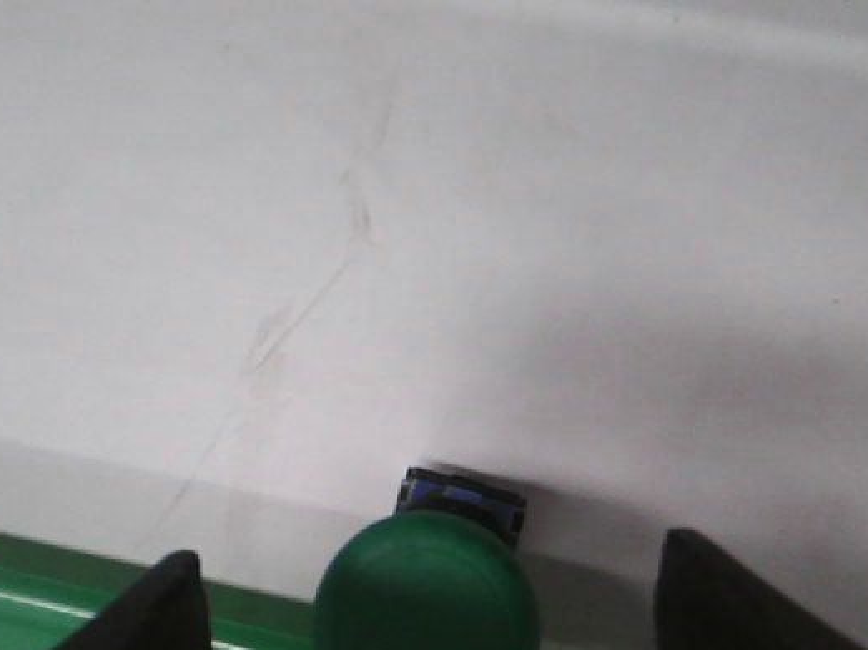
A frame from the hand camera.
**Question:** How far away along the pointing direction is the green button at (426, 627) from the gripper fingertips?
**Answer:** about 1.8 cm

